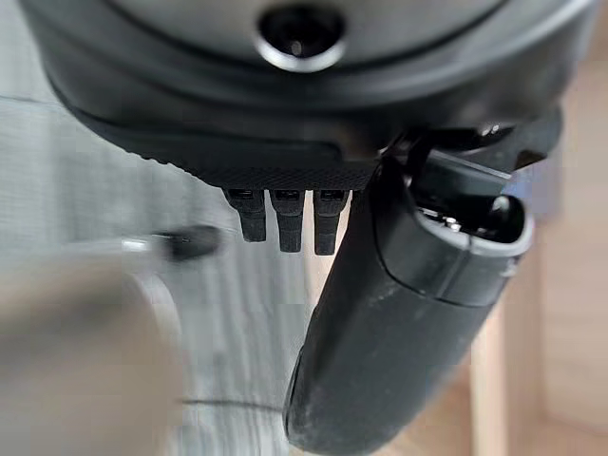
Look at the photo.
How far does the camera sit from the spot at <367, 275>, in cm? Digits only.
6.1
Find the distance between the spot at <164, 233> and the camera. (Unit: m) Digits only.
0.584
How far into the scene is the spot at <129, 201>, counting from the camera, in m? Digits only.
0.554
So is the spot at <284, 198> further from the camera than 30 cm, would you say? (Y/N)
N
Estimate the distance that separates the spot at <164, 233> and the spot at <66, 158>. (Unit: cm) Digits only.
20.1
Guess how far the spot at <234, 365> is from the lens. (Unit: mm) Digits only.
677
